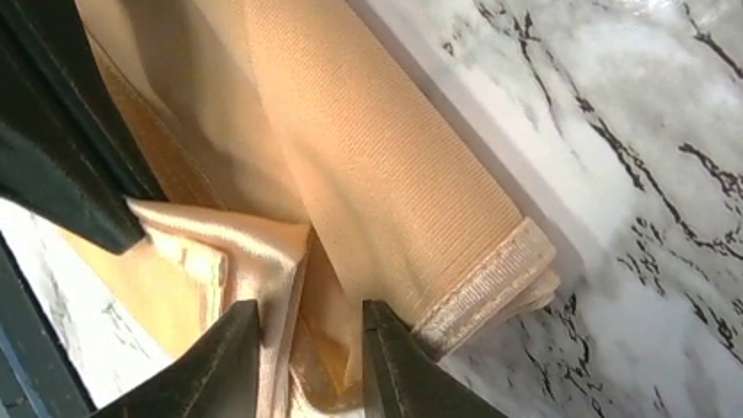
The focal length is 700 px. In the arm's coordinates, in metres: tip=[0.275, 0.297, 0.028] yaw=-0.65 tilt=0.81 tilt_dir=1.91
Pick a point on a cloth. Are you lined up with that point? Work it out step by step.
Cloth: pixel (276, 123)
Going straight down, the gripper lands at: (327, 307)
Error right in the image ≈ -0.006 m
Error up in the image ≈ 0.043 m
Image right, in the arm's axes = (cos(yaw), sin(yaw)) = (cos(-0.65), sin(-0.65)) = (0.796, -0.605)
Image up, in the arm's axes = (-sin(yaw), cos(yaw)) = (0.605, 0.796)
Move = error right × image right + error up × image up = -0.006 × (0.796, -0.605) + 0.043 × (0.605, 0.796) = (0.021, 0.038) m
Goal = tip + move = (0.275, 0.297) + (0.021, 0.038) = (0.296, 0.335) m
Distance to move = √(0.021² + 0.038²) = 0.043 m
Lined up (within 0.02 m)? 0.043 ≥ 0.02, so no
